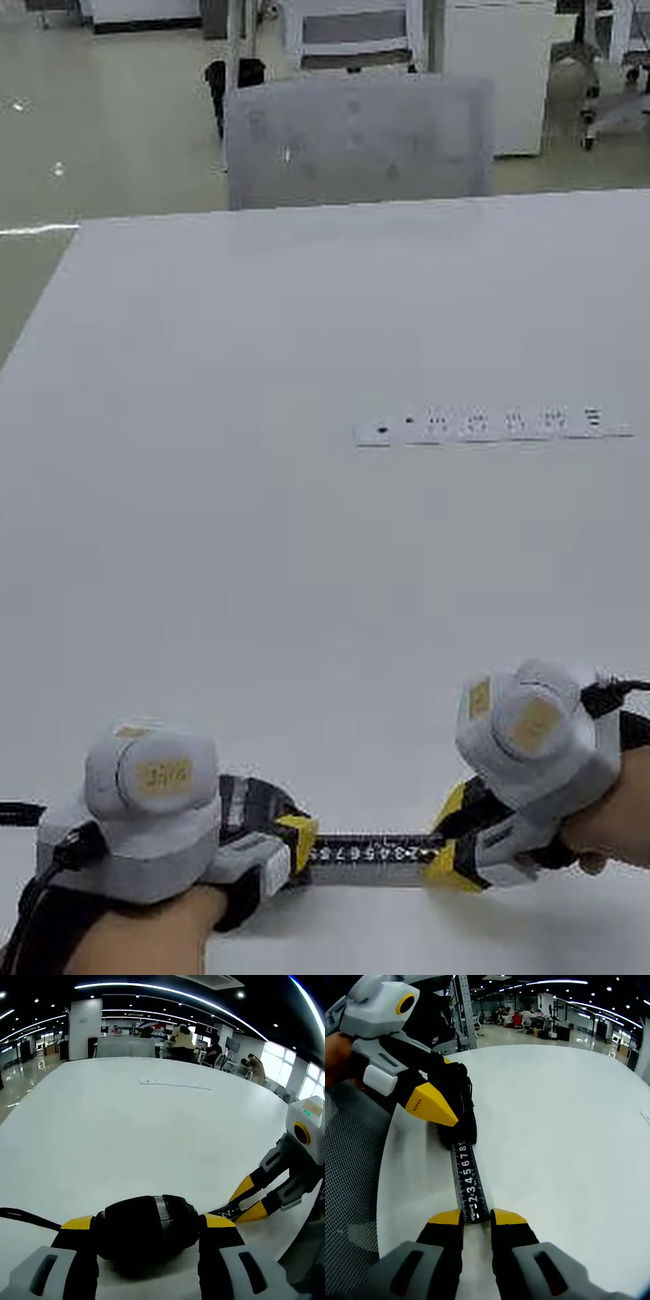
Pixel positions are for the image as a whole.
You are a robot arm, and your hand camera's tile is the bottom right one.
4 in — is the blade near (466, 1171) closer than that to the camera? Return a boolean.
false
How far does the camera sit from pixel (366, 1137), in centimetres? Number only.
18.0
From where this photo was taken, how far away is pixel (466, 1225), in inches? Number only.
4.5
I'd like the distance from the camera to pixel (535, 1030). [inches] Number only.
136.5
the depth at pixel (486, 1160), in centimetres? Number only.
16.1
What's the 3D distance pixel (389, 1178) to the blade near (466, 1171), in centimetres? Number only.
10.9
